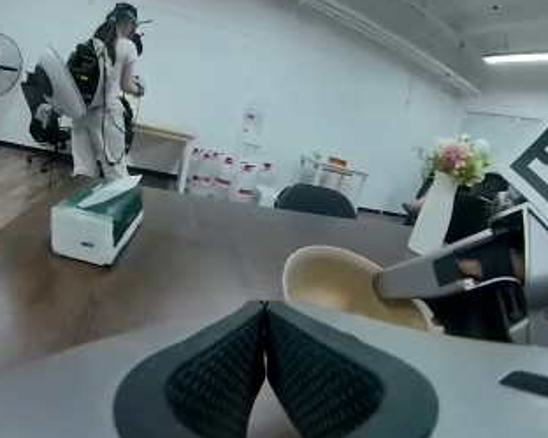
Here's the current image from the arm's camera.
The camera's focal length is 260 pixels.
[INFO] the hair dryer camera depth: Hair dryer not found
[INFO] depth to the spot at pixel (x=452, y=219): 1.47 m
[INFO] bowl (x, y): (x=331, y=282)
